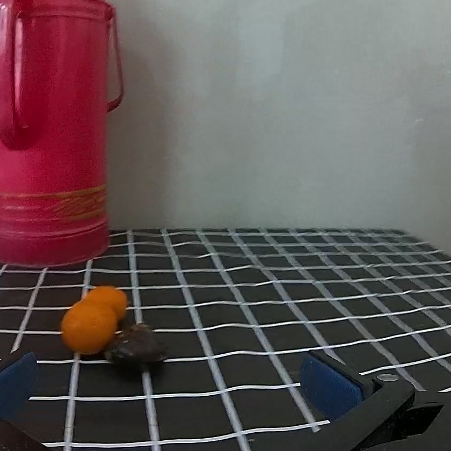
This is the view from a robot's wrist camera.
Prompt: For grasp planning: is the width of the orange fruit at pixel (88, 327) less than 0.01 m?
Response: nope

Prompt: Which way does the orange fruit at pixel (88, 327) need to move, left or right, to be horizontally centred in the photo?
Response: right

